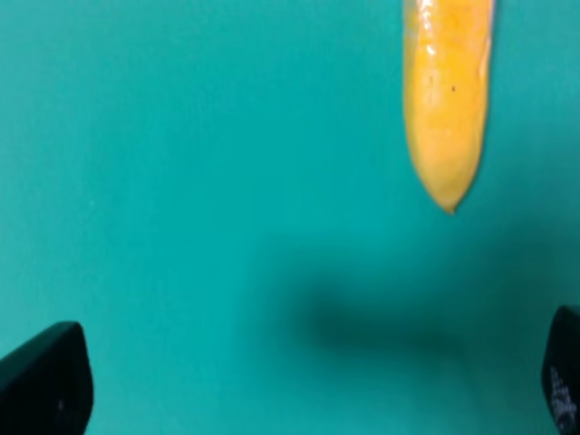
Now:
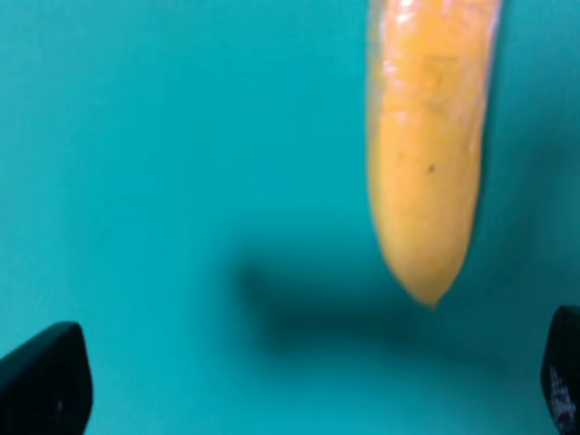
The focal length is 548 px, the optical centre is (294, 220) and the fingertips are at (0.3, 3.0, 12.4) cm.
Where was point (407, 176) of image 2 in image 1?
[435, 94]
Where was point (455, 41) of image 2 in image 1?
out of view
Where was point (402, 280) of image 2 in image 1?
[429, 183]
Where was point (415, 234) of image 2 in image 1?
[440, 141]
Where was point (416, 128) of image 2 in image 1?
[442, 58]
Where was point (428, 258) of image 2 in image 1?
[450, 161]
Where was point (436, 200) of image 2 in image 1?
[456, 113]
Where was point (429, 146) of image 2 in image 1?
[451, 71]
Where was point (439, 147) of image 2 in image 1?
[459, 72]
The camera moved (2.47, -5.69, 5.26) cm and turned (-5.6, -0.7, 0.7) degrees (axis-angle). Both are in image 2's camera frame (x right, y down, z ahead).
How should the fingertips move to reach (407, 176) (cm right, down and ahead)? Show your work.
Match in image 1: (435, 94)
Lens distortion: small
With the camera's turn undone = (435, 94) rotated by (5.6, 0.7, -0.7) degrees = (444, 34)
Shift in y = 34 - 176 = -142 px
Pixels from centre = 34 - 220 = -186 px
Depth = (focal length × move down - pixels from centre × move ahead) / shift = (548 × (-5.69) - (-186) × 5.26) / (-142) = (-3118.12 - (-978.36)) / (-142) = -2139.76 / (-142) = 15.1 cm
Right of the camera = (x - centre x) × depth / focal length = (407 - 294) × 15.1 / 548 = 3.1 cm
Down from the camera = (y - centre y) × depth / focal length = (176 - 220) × 15.1 / 548 = -1.2 cm
From the fingertips = (right, down, depth) - fingertips = (3.1, -1.2, 15.1) - (0.3, 3.0, 12.4) = (2.8, -4.2, 2.7) cm
Would closing now pinch that exact spot? no
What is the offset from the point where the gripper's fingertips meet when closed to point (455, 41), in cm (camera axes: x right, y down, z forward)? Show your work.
Match in image 1: out of view, so can't triangulate
Estimated depth ≈ 14.4 cm
Right of the camera = (x - centre x) × depth / focal length = (455 - 294) × 14.4 / 548 = 4.2 cm
Down from the camera = (y - centre y) × depth / focal length = (41 - 220) × 14.4 / 548 = -4.7 cm
From the fingertips = (right, down, depth) - fingertips = (4.2, -4.7, 14.4) - (0.3, 3.0, 12.4) = (3.9, -7.7, 2.0) cm
Would closing now pinch that exact spot? no
